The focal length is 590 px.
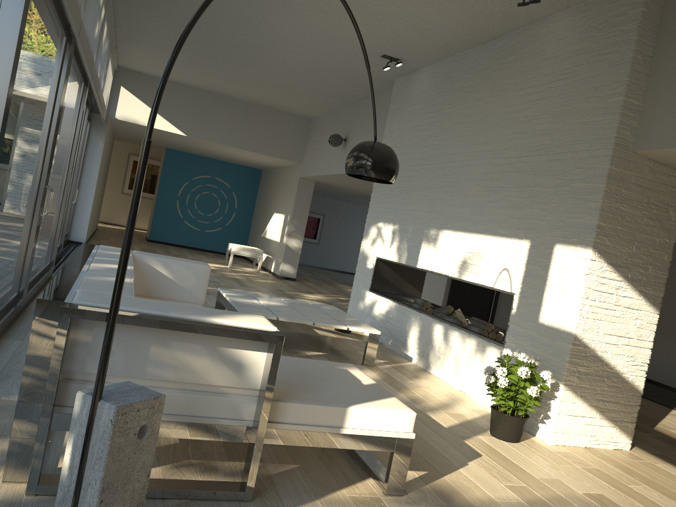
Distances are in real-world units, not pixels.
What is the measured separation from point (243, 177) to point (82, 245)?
10.4 meters

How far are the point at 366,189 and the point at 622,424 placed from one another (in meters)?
7.21

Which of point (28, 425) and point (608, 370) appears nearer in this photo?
point (28, 425)

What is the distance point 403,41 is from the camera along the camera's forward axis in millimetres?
5811

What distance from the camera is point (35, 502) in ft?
6.27

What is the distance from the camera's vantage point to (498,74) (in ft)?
16.7

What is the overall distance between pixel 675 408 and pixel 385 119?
4.64 metres

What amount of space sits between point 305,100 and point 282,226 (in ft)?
9.56

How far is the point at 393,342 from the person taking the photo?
5986mm

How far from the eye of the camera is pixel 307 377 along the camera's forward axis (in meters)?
2.73

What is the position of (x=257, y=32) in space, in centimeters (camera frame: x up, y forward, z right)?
(235, 646, -89)

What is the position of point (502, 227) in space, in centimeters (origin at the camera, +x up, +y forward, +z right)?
(15, 463, 130)

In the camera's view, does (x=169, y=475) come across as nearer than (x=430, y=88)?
Yes

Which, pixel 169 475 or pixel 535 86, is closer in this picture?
pixel 169 475

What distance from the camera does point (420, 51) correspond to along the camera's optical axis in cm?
600

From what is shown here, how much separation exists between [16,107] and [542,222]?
339cm

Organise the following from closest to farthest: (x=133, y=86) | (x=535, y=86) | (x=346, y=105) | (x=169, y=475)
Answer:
(x=169, y=475) < (x=535, y=86) < (x=346, y=105) < (x=133, y=86)

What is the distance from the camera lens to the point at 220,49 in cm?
742

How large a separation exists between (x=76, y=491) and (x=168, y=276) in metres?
2.51

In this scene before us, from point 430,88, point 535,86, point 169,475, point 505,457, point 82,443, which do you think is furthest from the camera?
point 430,88

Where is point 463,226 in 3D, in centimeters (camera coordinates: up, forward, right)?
(17, 516, 111)

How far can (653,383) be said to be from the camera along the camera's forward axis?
7.21m

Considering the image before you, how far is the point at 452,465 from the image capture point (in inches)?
119
